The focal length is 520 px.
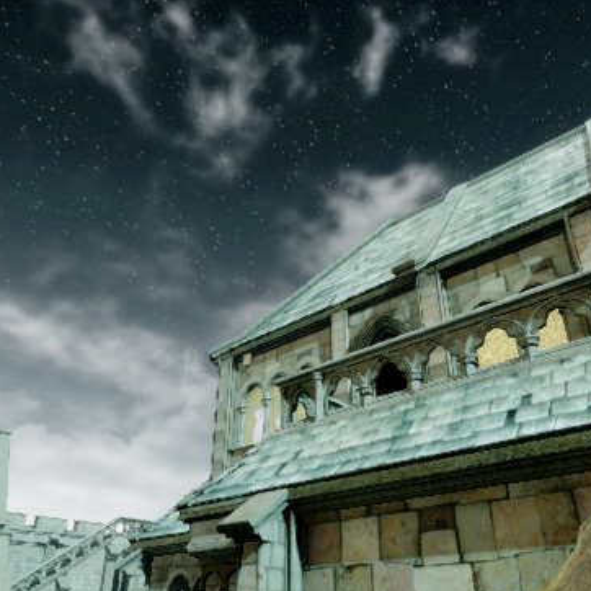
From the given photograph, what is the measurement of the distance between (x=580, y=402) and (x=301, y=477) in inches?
162

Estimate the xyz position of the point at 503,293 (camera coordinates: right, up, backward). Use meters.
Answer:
(4.42, 0.00, -10.92)

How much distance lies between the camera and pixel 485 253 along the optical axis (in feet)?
37.8

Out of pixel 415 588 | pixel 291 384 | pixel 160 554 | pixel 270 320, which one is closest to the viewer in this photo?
pixel 415 588

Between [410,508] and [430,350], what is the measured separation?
9.58 ft

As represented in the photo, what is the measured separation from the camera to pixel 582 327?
9.49 metres

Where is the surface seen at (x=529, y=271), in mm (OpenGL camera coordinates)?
(4886, 441, -10744)

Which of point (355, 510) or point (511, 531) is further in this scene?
point (355, 510)

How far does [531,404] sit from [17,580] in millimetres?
36076

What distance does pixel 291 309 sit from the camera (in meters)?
17.1

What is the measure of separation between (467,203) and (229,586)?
41.1ft

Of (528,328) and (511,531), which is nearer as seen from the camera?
(511,531)

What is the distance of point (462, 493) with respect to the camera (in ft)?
20.9

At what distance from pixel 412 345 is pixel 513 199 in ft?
20.9

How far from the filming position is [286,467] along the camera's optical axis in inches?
336

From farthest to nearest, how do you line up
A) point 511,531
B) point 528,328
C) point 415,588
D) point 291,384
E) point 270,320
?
point 270,320 > point 291,384 > point 528,328 > point 415,588 > point 511,531

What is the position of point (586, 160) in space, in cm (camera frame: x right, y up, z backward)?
(711, 319, -1285)

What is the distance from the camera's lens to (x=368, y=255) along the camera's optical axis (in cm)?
1771

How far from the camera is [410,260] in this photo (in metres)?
12.1

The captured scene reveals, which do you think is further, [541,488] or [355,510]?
[355,510]

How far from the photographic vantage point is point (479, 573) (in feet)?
19.0

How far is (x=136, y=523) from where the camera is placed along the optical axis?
38560mm

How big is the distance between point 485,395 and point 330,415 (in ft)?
10.5
